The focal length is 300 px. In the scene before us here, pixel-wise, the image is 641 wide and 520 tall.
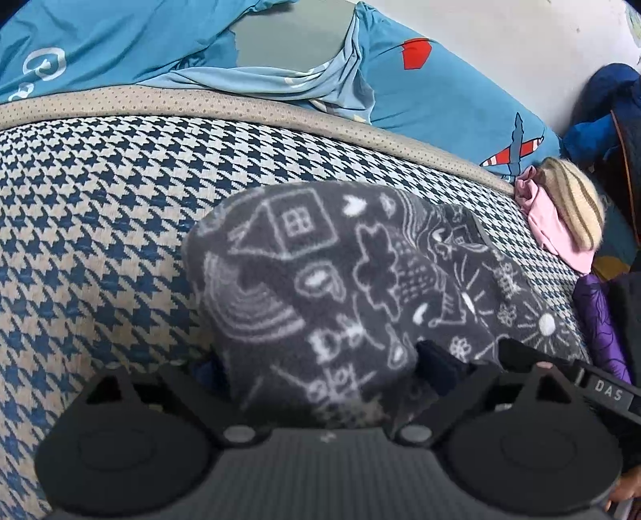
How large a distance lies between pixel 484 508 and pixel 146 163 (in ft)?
0.91

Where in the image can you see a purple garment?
(601,320)

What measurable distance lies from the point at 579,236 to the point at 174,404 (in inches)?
24.04

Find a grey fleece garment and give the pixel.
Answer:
[321, 280]

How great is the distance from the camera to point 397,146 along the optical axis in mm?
358

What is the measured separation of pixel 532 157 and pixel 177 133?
2.060ft

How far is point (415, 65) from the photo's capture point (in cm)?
31.6

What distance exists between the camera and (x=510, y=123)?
16.43 inches

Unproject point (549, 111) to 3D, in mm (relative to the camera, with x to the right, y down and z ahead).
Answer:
(515, -386, 472)

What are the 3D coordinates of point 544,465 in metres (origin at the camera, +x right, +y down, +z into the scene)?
(0.044, 0.039, 0.040)

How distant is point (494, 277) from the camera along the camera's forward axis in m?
0.17

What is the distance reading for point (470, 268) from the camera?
0.576 feet

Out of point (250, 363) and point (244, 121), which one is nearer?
point (250, 363)

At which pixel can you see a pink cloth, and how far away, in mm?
(549, 228), 420 mm

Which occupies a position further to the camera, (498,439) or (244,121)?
(244,121)

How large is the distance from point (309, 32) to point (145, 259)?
29.6cm

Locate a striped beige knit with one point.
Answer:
[573,200]

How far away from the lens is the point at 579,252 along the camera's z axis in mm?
417

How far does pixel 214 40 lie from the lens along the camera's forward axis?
0.22 meters

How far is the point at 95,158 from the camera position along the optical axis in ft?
0.60

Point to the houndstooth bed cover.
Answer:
(100, 220)

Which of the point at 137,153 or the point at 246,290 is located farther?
the point at 137,153
